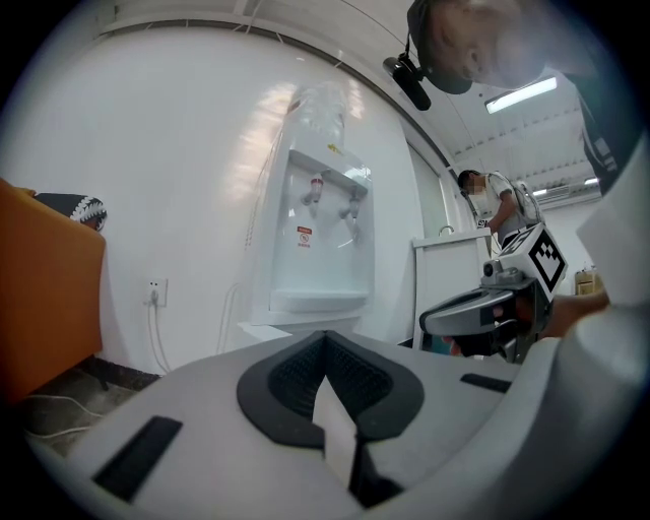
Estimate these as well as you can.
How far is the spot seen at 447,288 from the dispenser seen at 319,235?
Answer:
94.8 centimetres.
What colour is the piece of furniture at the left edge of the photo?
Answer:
Orange
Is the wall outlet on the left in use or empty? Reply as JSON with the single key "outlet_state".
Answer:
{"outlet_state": "in use"}
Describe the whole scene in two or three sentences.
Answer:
A wide fisheye view shows a bright room with a white water dispenser standing against a white wall. A gripper with black jaws fills the bottom of the view, and another handheld device with a black-and-white square marker is visible on the right. One person leans in at the upper right, and another stands in the background near a white counter.
